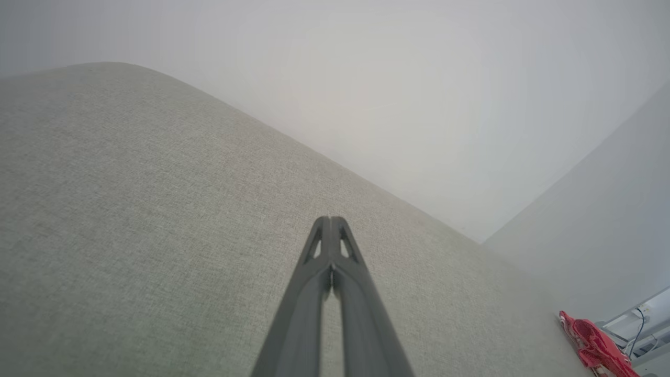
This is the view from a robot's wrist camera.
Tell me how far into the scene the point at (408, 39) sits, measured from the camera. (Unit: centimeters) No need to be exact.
Roughly 53 centimeters

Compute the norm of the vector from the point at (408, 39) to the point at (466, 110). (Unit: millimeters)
Roughly 222 millimeters

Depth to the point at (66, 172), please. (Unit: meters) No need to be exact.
Roughly 0.20 meters

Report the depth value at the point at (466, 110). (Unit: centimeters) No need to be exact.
Roughly 61 centimeters

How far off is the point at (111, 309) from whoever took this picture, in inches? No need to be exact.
Roughly 6 inches

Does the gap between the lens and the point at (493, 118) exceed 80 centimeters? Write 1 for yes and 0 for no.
0

